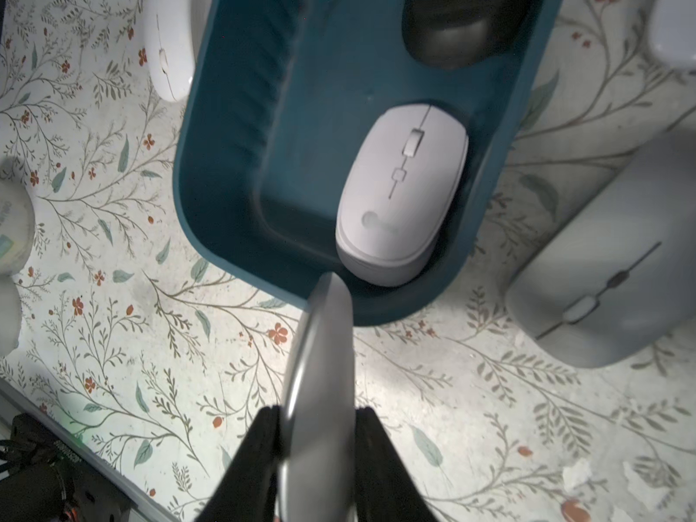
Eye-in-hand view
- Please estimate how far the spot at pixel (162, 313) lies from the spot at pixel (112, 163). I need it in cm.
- About 15.2 cm.
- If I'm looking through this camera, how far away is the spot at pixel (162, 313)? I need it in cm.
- About 25.0 cm.
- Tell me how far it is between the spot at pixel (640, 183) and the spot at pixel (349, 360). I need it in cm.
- About 15.0 cm.
